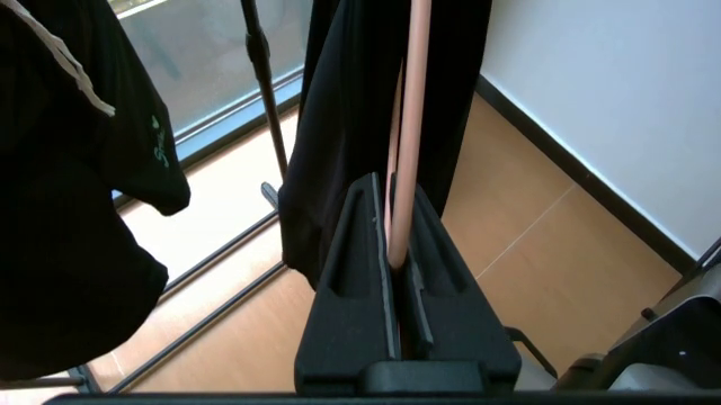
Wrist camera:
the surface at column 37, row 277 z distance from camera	37cm
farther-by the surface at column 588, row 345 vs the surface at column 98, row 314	72cm
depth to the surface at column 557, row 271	129cm
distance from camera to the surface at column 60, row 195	39cm
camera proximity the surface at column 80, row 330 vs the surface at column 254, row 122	The surface at column 80, row 330
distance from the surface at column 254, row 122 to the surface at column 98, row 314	110cm
